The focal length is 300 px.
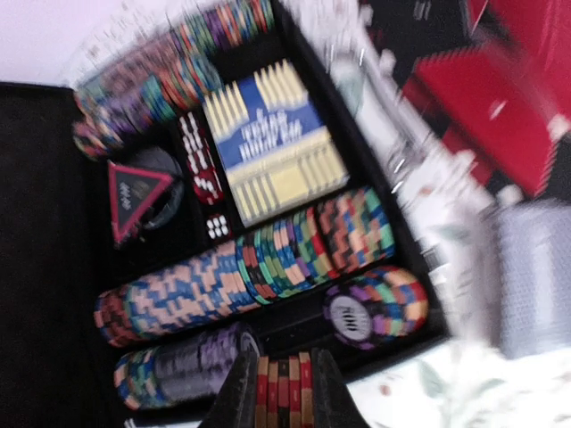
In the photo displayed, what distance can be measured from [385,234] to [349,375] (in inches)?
2.96

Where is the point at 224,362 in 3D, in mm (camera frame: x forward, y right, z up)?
(139, -30, -77)

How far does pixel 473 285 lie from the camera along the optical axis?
163 millimetres

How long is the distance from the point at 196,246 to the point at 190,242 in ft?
0.04

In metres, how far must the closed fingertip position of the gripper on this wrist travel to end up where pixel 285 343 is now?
0.08

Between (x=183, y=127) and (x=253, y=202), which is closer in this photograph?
(x=253, y=202)

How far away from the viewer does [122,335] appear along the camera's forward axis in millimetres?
155

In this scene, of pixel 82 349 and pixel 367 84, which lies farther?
pixel 367 84

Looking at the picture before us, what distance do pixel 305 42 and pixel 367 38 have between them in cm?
6.7

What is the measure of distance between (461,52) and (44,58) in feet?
1.48

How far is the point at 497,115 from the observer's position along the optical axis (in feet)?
0.60

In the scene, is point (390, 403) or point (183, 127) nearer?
point (390, 403)

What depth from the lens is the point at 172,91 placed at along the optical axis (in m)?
0.19

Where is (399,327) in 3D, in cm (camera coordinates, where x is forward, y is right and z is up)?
(13.8, 5.8, -5.9)

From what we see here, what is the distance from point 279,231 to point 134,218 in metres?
0.10

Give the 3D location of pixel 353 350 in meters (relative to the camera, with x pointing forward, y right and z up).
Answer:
(0.152, 0.039, -0.077)

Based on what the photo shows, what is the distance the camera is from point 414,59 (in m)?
0.20

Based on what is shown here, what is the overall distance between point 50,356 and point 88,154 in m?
0.15

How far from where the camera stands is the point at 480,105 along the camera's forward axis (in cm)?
18.6

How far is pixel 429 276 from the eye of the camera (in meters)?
0.14

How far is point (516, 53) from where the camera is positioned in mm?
189

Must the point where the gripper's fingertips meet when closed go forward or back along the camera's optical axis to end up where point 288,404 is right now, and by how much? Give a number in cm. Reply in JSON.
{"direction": "back", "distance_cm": 2.9}

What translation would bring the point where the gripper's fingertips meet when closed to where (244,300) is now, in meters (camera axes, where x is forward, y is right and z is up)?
(0.056, -0.020, 0.006)

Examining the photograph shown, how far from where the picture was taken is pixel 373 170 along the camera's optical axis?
15.5cm

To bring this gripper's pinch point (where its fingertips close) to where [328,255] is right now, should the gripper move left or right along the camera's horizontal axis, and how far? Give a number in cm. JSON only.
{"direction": "right", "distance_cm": 2.2}
